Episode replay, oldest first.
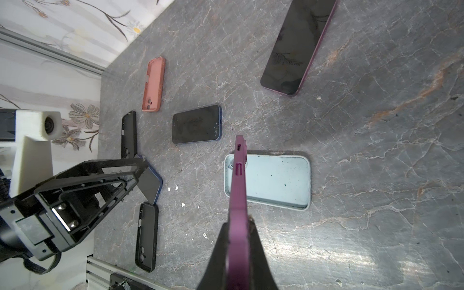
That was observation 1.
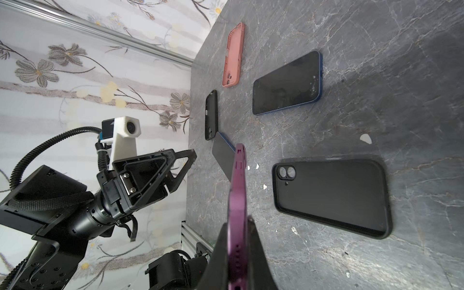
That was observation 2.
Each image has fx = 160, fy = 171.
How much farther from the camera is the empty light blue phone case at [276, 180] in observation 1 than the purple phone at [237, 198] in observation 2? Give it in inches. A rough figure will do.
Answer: 7 inches.
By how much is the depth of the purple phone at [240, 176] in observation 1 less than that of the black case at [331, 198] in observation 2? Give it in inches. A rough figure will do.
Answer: 4 inches.
